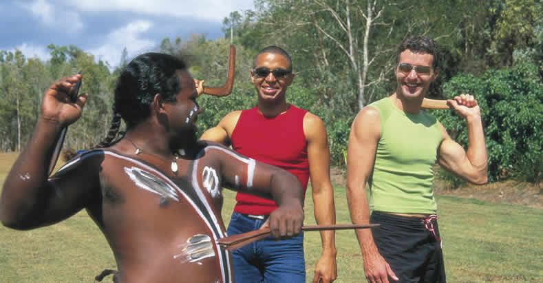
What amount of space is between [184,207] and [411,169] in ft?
6.56

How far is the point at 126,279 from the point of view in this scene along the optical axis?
1863 mm

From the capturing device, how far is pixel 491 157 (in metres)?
17.0

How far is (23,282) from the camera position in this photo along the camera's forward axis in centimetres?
731

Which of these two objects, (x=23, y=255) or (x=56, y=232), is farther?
(x=56, y=232)

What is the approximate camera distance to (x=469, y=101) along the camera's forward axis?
12.8 feet

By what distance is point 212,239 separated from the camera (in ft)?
6.53

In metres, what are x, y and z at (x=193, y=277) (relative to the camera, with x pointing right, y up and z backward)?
(-0.28, -0.48, -1.92)

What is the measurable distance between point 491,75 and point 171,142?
17627 mm

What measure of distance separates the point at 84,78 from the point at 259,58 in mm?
65500

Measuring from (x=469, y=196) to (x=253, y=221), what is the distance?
595 inches

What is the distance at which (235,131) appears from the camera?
156 inches

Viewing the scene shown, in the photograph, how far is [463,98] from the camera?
12.8 feet

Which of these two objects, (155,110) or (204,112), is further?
(204,112)

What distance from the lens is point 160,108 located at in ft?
6.64

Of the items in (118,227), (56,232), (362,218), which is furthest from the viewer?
(56,232)

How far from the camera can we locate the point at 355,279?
7488mm

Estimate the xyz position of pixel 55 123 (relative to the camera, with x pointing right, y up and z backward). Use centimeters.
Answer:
(-64, 5, -160)

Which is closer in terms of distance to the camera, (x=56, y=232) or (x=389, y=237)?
(x=389, y=237)

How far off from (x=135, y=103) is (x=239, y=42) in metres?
73.2

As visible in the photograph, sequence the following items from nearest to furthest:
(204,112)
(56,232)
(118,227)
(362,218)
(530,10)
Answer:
(118,227) < (362,218) < (56,232) < (530,10) < (204,112)

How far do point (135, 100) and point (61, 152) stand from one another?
1.17ft

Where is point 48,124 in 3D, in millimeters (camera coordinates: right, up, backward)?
(-656, 51, -1596)
